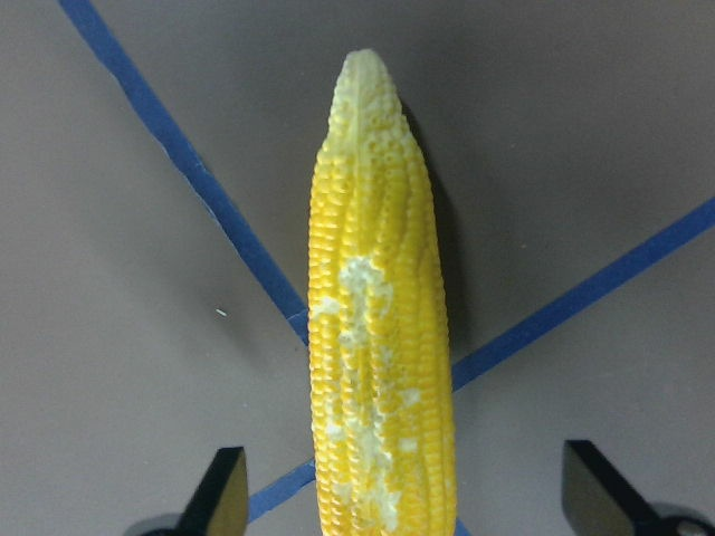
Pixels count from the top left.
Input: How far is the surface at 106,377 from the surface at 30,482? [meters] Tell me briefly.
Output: That's roughly 0.060 m.
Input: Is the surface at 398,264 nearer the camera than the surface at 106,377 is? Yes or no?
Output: yes
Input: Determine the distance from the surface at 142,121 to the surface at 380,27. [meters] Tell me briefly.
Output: Just about 0.097 m.
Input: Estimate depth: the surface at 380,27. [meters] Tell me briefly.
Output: 0.193 m from the camera.
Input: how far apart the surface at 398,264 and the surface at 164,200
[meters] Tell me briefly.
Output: Around 0.100 m.
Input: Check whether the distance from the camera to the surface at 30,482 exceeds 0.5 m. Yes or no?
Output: no
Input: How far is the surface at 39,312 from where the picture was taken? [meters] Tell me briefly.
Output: About 0.211 m from the camera.
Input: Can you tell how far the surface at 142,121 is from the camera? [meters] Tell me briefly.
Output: It's roughly 0.198 m from the lens.
